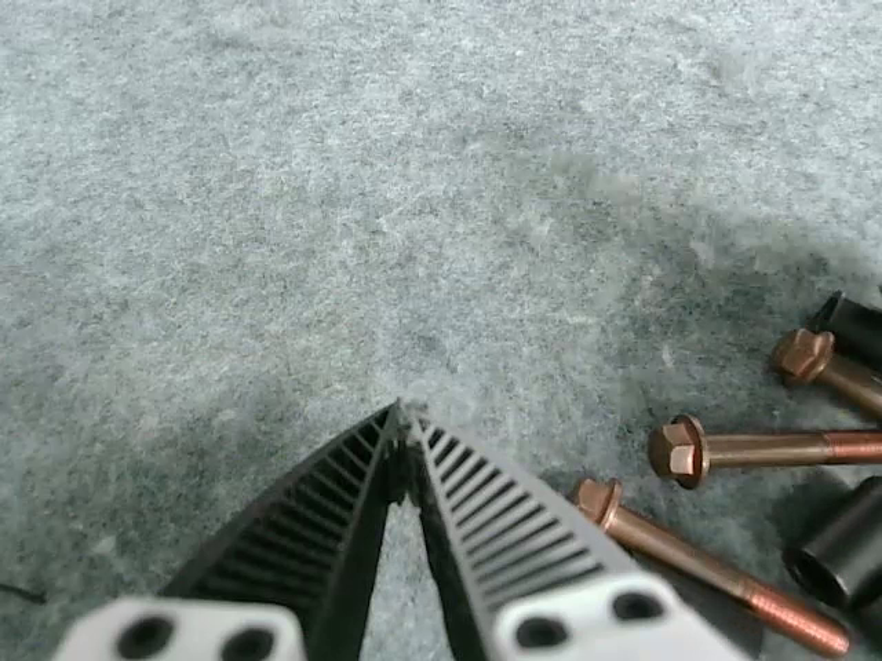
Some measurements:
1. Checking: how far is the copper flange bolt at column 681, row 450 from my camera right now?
roughly 16.4 centimetres
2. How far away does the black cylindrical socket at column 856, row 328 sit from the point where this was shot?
roughly 18.4 centimetres
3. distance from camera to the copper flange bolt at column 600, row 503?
roughly 15.7 centimetres
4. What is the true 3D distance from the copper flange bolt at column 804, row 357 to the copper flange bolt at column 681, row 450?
roughly 5.0 centimetres
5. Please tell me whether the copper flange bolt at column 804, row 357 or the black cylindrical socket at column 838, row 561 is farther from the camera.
the copper flange bolt
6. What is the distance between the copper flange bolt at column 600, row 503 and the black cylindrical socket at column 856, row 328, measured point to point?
roughly 9.8 centimetres
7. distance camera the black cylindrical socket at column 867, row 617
roughly 14.7 centimetres
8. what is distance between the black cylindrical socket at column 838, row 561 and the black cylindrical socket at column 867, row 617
roughly 1.4 centimetres
